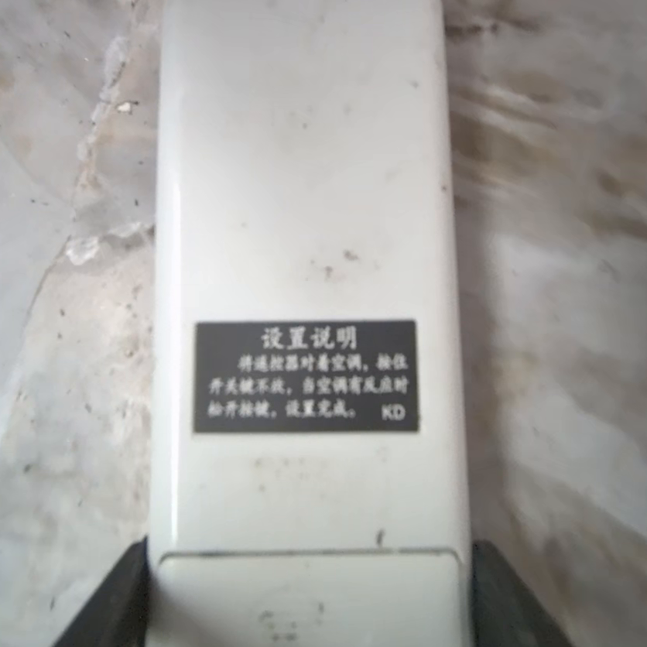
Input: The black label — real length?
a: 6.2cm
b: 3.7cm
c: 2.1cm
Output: b
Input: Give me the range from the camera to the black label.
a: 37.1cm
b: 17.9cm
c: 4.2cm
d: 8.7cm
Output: d
